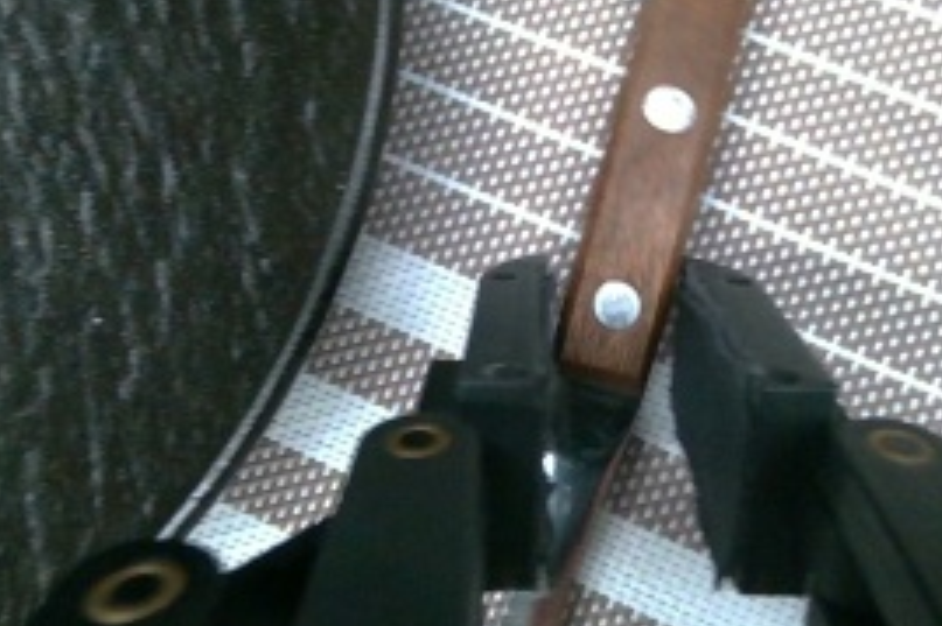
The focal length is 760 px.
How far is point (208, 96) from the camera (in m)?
0.10
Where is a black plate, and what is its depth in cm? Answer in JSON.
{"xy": [99, 12], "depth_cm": 11.0}
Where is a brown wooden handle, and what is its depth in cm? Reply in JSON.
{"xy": [695, 8], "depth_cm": 8.9}
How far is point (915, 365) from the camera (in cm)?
11.0
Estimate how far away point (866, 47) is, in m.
0.11
